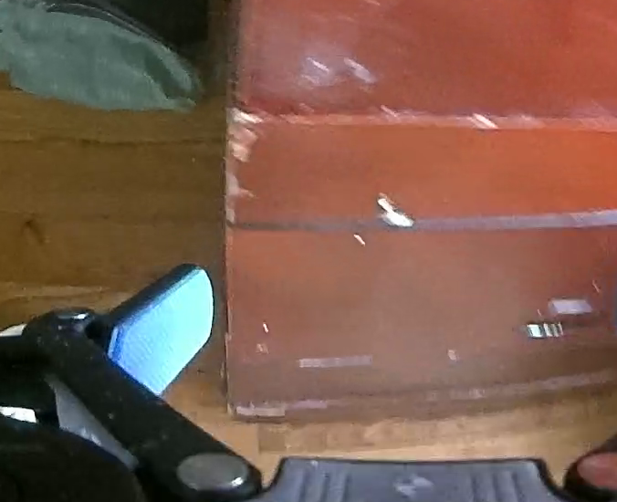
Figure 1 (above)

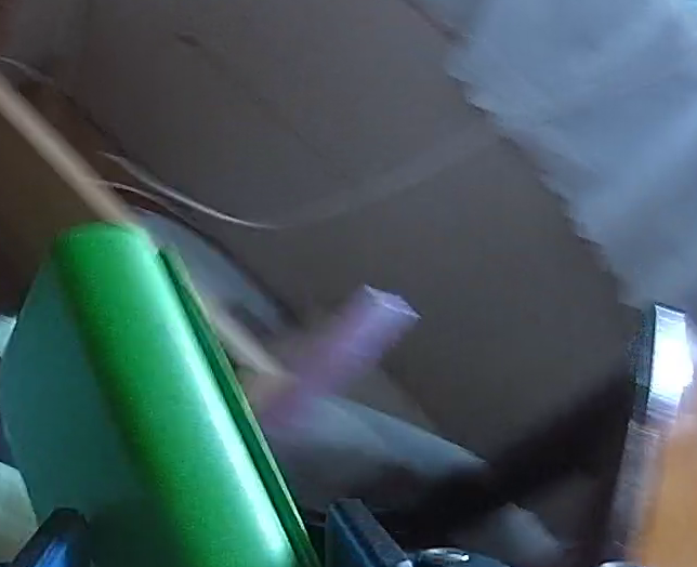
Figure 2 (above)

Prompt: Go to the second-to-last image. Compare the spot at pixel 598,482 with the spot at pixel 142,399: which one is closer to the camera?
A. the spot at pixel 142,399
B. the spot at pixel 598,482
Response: B

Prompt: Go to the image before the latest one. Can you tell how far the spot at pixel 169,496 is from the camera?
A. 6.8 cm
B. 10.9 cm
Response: A

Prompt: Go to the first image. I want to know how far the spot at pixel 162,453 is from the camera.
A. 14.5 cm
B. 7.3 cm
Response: B

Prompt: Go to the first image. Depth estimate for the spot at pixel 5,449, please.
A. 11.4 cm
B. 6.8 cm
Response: B

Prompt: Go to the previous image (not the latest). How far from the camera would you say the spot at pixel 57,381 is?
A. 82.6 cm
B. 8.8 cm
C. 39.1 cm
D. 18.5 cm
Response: B

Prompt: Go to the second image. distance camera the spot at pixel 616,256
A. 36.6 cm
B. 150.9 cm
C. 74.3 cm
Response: C

